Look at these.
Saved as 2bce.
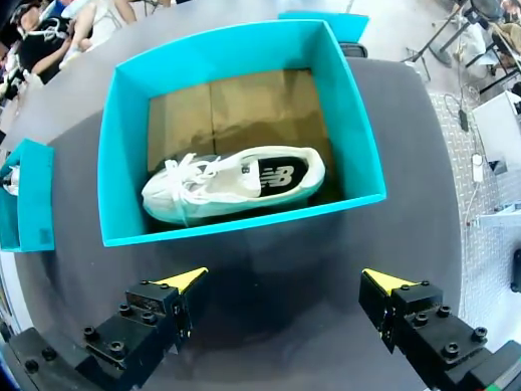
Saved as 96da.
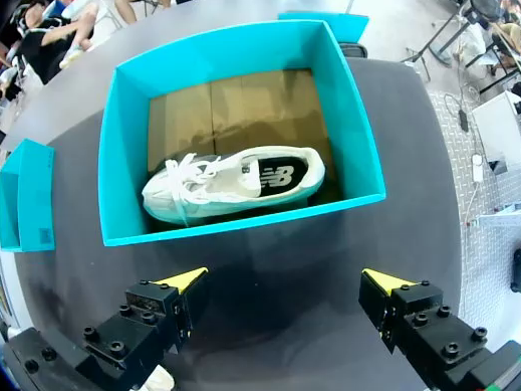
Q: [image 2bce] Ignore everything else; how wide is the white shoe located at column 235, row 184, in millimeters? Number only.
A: 76
